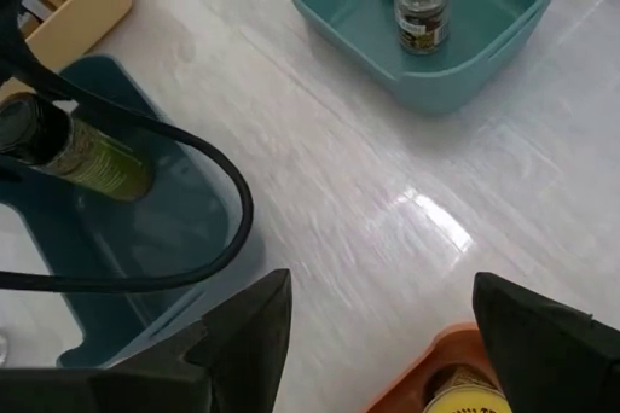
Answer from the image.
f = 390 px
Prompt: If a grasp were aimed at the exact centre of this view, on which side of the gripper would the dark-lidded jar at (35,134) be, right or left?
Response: left

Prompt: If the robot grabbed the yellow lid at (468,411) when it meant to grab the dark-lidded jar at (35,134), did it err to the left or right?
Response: right

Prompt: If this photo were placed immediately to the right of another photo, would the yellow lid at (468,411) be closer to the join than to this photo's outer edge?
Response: no

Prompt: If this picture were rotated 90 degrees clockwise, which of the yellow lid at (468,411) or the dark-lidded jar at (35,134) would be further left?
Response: the yellow lid

